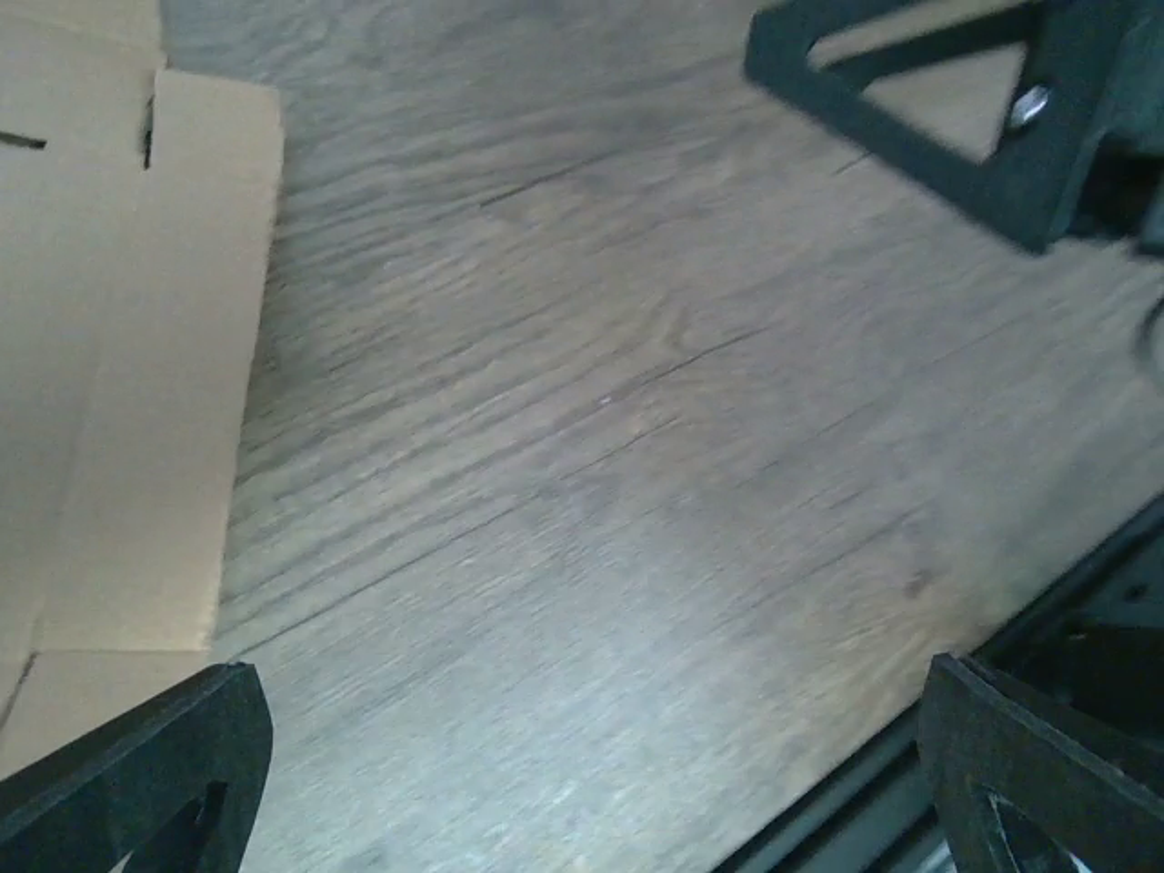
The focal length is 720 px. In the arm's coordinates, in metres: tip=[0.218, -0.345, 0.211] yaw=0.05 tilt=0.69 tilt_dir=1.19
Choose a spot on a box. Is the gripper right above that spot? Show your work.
Box: pixel (139, 164)
Spot straight below the gripper: (430, 617)
Error right in the image ≈ -0.115 m
Error up in the image ≈ 0.173 m
Image right, in the arm's axes = (cos(yaw), sin(yaw)) = (cos(0.05), sin(0.05)) = (0.999, 0.050)
Image up, in the arm's axes = (-sin(yaw), cos(yaw)) = (-0.050, 0.999)
Move = error right * image right + error up * image up = -0.115 * (0.999, 0.050) + 0.173 * (-0.050, 0.999) = (-0.124, 0.167) m
Goal = tip + move = (0.218, -0.345) + (-0.124, 0.167) = (0.094, -0.178) m
Length of the move = sqrt((-0.124)^2 + 0.167^2) = 0.208 m
Lined up (within 0.02 m)? 0.208 >= 0.02, so no
